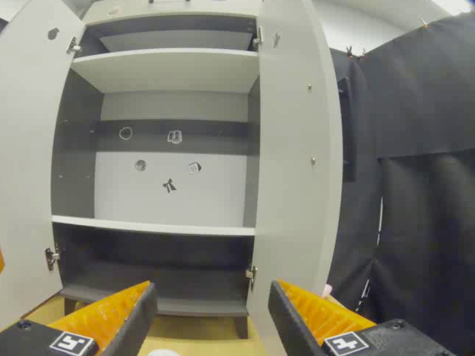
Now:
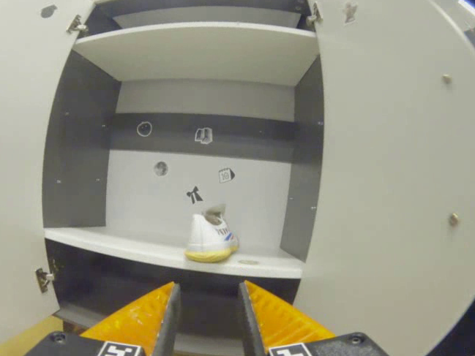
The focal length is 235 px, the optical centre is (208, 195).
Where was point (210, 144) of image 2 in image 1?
[180, 143]
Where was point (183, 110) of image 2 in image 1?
[157, 116]
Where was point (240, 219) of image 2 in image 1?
[206, 203]
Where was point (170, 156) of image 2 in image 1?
[148, 154]
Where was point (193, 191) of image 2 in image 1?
[168, 182]
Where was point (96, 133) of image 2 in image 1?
[86, 138]
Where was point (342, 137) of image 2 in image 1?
[270, 129]
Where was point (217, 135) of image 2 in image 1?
[185, 136]
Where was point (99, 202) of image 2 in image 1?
[89, 195]
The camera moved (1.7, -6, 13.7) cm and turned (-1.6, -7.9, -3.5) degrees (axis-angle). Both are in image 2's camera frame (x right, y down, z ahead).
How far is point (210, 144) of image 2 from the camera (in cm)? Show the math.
In image 1: (180, 143)
Lens distortion: too large to triangulate
Depth by eye ≈ 59.9 cm
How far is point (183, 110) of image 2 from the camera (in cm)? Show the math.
In image 1: (157, 116)
Lens distortion: too large to triangulate
Depth by eye ≈ 60.2 cm
